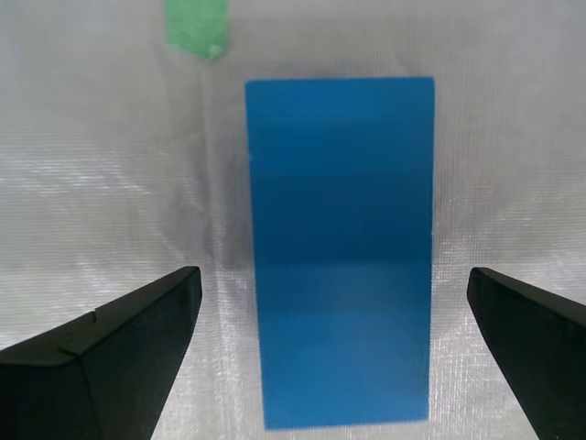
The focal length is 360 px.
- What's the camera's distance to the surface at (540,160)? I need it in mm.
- 111 mm
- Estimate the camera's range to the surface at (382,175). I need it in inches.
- 3.0 in
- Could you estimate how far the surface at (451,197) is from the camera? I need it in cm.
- 11.2 cm
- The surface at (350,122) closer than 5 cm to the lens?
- no
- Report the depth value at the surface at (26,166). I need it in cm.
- 10.8 cm
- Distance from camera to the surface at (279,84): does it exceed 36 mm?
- yes
